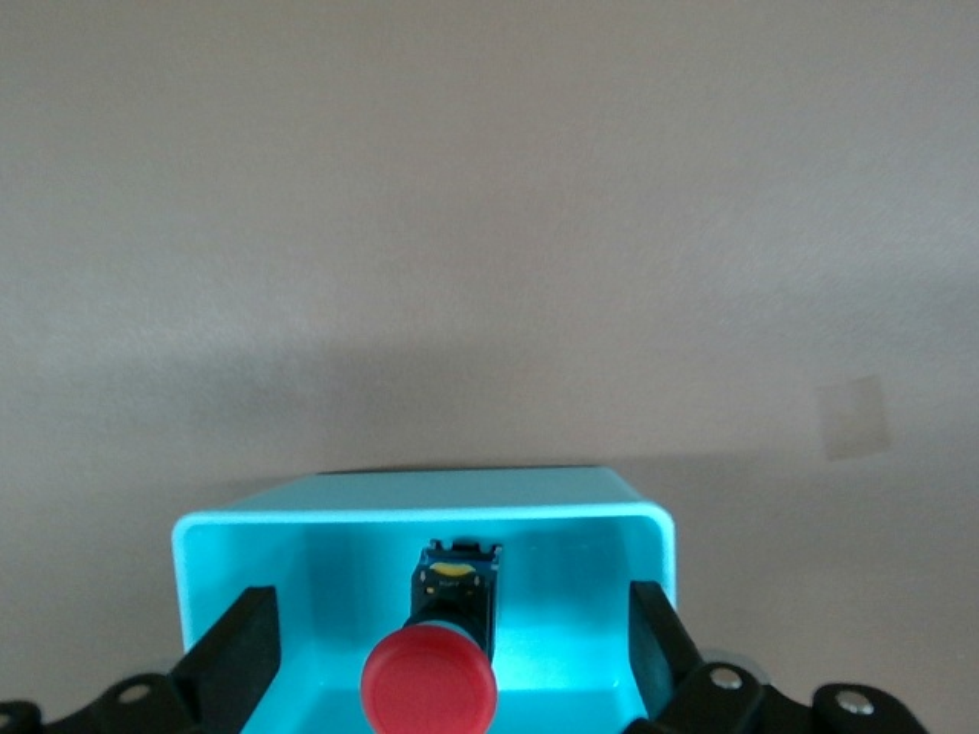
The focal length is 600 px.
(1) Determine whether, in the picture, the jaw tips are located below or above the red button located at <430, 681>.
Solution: Above.
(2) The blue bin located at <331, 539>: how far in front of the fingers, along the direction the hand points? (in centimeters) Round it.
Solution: 8 cm.
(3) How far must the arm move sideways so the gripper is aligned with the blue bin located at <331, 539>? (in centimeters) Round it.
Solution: 6 cm to the left.
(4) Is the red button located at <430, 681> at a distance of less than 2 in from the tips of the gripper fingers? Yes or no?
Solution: Yes.
